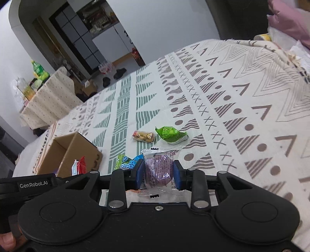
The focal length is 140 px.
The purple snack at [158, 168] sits 13 cm from the camera.
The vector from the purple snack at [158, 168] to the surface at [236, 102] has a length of 23 cm.
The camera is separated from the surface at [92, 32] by 214 cm.
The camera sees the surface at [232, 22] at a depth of 44 cm.
